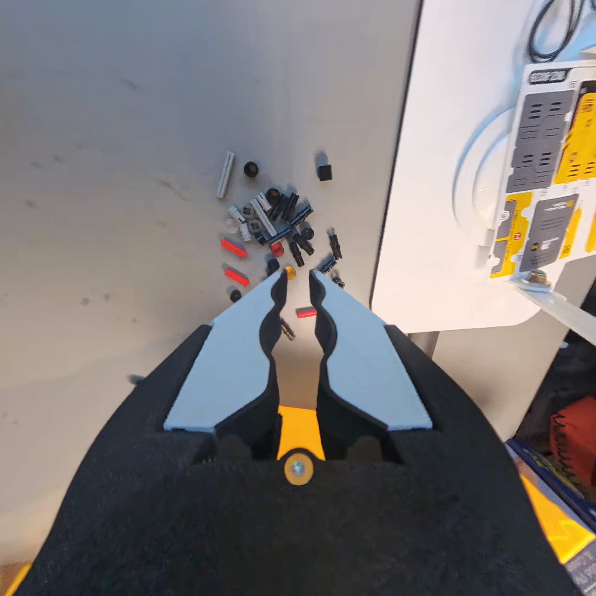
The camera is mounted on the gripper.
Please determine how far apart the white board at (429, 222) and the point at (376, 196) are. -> 4.3 centimeters
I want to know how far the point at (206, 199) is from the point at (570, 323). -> 21.7 centimeters
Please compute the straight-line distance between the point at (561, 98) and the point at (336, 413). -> 22.0 centimeters
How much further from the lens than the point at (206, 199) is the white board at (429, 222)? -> 2.8 centimeters
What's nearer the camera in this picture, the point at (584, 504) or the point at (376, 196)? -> the point at (376, 196)
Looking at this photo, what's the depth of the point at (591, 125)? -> 16.3 centimeters
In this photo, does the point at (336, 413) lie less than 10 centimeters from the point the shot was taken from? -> yes
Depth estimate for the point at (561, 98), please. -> 15.0 centimeters
